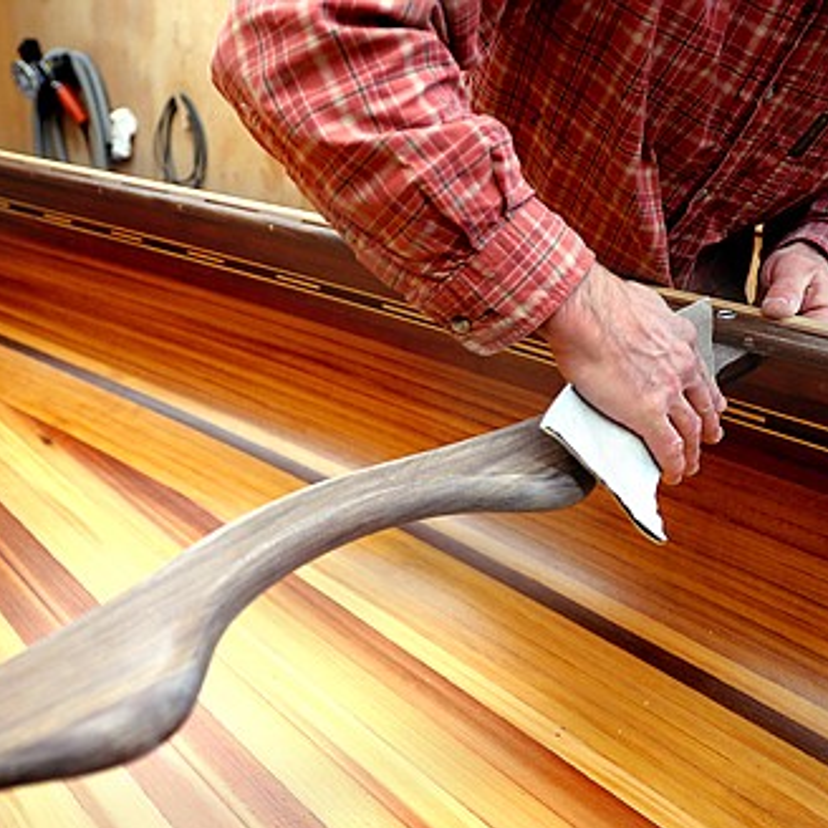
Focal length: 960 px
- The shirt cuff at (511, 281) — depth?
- 67.1 cm, roughly.
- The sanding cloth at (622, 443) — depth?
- 69.5 cm, roughly.
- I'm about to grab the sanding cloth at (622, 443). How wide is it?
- Roughly 8.9 cm.
